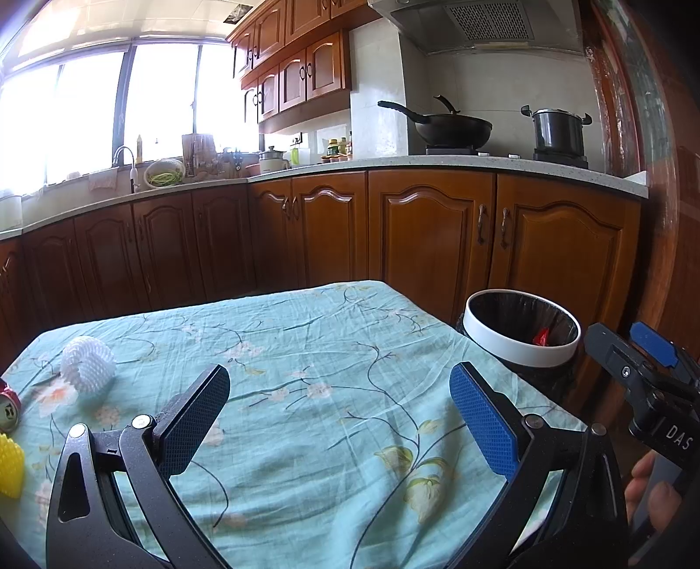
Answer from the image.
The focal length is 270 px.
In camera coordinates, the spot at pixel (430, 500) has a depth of 13.5 cm.
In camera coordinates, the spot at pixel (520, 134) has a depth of 84.4 cm.
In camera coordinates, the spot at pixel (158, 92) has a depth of 132.9 cm.
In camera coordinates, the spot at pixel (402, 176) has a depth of 78.9 cm.
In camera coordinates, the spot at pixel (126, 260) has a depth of 107.3 cm.
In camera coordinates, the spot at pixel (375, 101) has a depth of 105.8 cm.
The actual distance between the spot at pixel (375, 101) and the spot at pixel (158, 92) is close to 171.9 cm.
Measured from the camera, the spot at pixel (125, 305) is 110.5 cm away.
